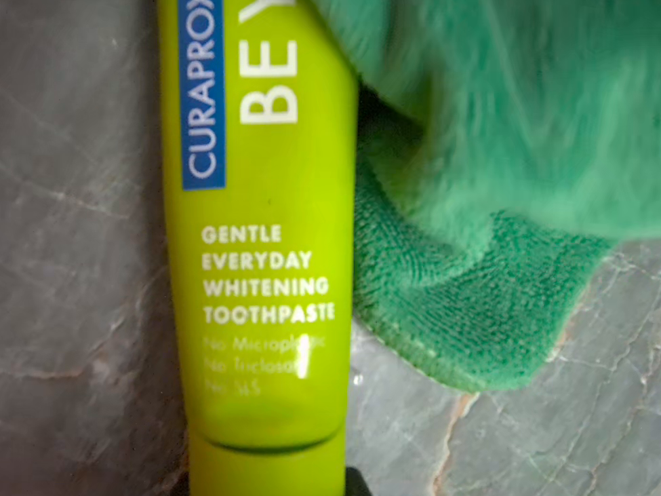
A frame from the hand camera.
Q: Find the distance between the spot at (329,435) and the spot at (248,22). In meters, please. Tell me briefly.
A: About 0.067 m.
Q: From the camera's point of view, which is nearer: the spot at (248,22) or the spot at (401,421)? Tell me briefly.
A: The spot at (248,22) is closer.
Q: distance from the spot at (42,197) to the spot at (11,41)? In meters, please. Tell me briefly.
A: Around 0.027 m.
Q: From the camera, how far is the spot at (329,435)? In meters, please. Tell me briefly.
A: Close to 0.082 m.
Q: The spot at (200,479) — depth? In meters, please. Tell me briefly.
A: Around 0.079 m.
